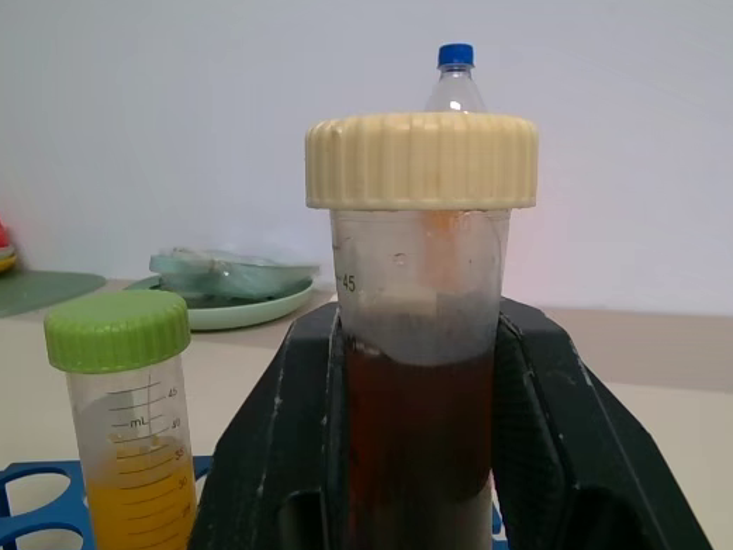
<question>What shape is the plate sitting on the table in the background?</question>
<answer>The plate is round.</answer>
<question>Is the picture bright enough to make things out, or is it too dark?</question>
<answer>Bright enough</answer>
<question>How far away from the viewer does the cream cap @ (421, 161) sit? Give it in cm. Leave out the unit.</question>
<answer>6.9</answer>
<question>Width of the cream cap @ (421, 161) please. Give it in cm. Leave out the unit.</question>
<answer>1.2</answer>
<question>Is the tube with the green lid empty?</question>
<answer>No, it has orange-yellow contents inside.</answer>
